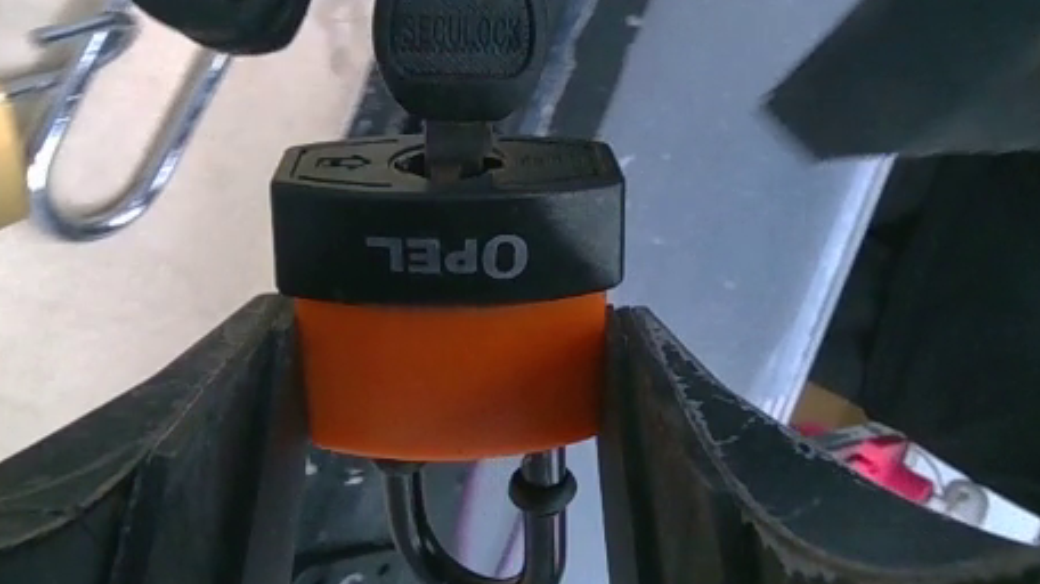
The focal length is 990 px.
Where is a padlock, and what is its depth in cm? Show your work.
Location: (443, 279)
Edges: (295, 298), (603, 298)
Span in pixels = 603 - 295 = 308 px
Actual span ~ 4.0 cm
Distance = focal length * actual span / span in pixels = 990 * 4.0 / 308 = 12.9 cm
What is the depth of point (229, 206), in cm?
31.2
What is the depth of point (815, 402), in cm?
103.6
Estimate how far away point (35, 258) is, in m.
0.26
